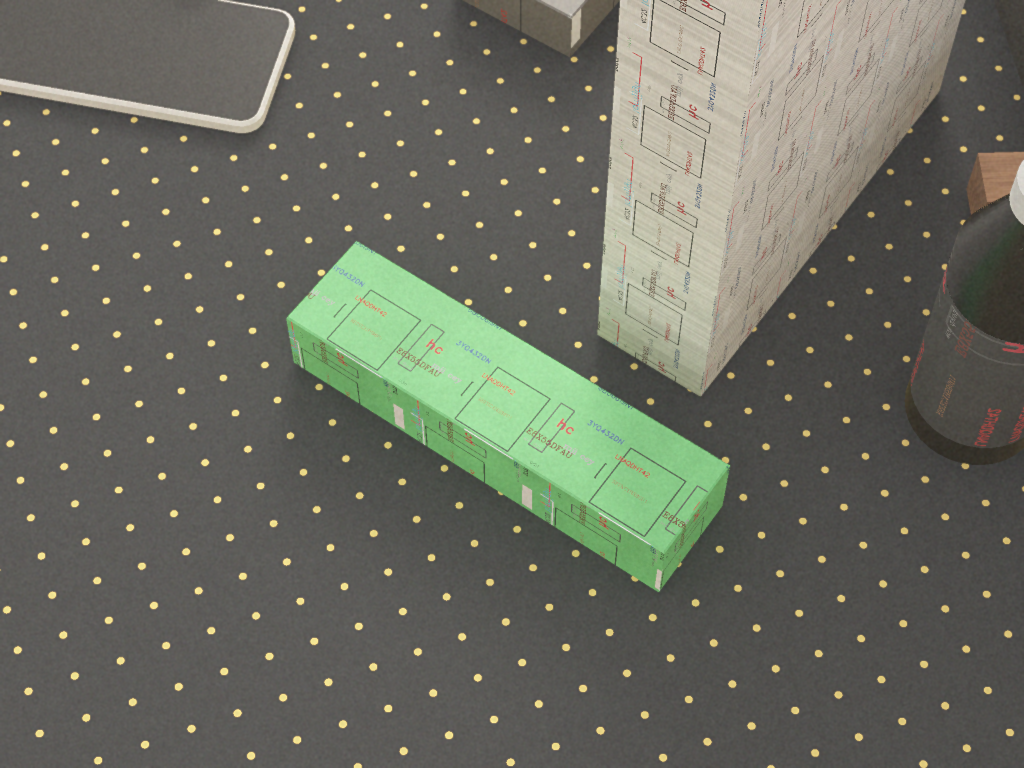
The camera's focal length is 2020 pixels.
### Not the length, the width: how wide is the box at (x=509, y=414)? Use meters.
0.058 m

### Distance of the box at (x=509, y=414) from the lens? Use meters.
0.818 m

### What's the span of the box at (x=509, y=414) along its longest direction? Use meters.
0.191 m

